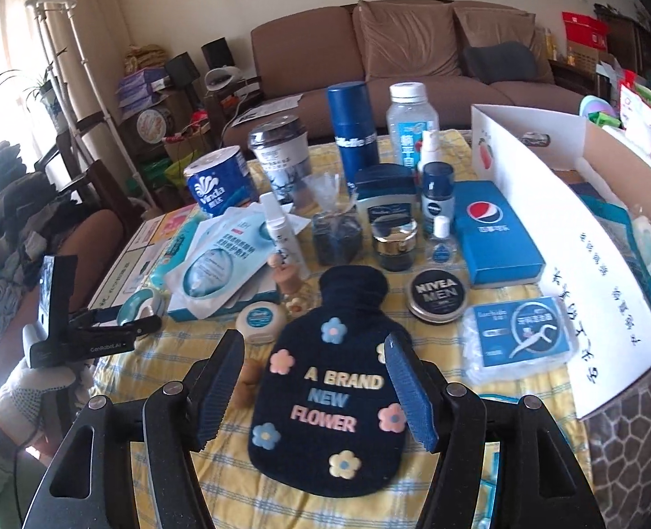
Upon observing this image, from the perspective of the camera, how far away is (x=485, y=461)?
0.132 metres

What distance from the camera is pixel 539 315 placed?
0.545 ft

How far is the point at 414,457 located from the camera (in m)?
0.148

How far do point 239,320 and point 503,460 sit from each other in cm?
23.4

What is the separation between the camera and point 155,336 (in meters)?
0.275

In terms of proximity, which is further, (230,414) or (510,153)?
(510,153)

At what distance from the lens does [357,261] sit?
0.293 meters

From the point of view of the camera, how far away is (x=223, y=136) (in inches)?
41.61

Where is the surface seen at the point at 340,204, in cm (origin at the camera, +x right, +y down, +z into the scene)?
(1.6, -6.0, 27.4)

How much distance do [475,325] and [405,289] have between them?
0.280 feet

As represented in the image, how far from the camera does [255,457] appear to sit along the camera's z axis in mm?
160

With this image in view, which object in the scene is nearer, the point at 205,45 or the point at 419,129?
the point at 419,129

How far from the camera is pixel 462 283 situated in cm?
23.1

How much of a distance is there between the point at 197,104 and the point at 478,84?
164.7 cm

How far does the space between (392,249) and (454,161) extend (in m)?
0.265

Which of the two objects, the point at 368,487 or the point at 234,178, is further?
the point at 234,178

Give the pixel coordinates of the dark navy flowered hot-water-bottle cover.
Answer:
(330, 394)

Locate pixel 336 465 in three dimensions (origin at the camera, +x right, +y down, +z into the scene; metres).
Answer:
(0.009, 0.133, 0.148)
